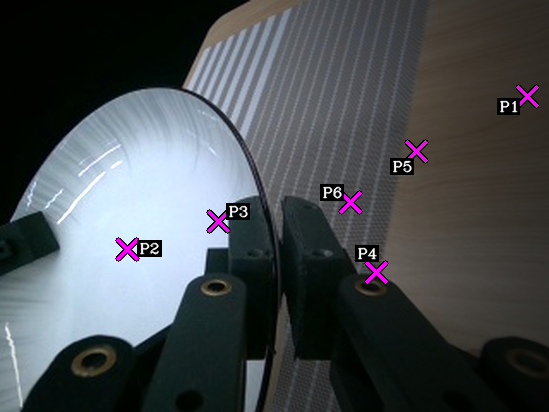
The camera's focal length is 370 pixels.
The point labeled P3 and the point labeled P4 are 4 in apart.
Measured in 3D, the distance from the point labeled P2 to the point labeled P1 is 9 in.
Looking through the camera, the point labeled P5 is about 9 in away.
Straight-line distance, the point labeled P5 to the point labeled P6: 2 in.
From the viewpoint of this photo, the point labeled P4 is 8 in away.
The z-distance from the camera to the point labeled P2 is 7 in.
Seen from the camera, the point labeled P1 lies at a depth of 8 in.
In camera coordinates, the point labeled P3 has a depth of 6 in.
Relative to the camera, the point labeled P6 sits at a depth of 10 in.
